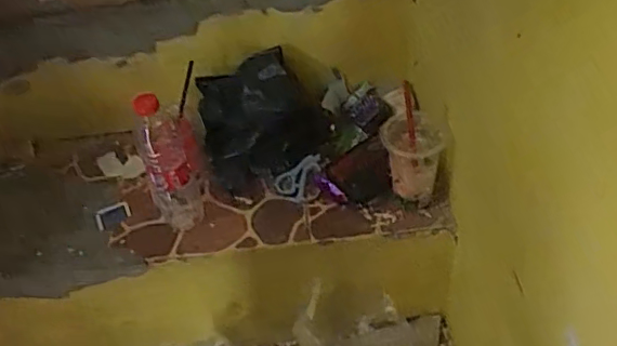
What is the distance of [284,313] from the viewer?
103.6 centimetres

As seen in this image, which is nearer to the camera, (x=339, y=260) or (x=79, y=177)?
(x=339, y=260)

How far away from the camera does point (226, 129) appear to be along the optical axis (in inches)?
40.37

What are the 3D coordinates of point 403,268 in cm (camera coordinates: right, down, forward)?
(15.1, 15.2, 97.6)

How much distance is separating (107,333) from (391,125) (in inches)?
24.45

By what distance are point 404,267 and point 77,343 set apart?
59.7 centimetres

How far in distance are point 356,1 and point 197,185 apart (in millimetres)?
421

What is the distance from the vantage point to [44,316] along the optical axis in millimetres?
1076

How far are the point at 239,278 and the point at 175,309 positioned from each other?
0.464 ft

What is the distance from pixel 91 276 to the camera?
38.22 inches

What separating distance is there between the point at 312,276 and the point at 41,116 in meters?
0.635

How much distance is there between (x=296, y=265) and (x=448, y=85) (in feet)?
1.619

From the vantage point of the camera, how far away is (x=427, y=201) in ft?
3.024

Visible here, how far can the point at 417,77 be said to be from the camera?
1.149m

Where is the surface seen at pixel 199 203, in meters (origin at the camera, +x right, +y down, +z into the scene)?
(-0.178, 0.050, 1.004)

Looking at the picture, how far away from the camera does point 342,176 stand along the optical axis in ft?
3.157

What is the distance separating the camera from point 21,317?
3.538 ft

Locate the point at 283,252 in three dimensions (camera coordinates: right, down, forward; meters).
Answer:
(-0.039, 0.122, 0.942)

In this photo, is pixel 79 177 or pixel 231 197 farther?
pixel 79 177

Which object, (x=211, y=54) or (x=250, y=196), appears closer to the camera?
(x=250, y=196)

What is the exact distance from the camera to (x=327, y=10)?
42.10 inches
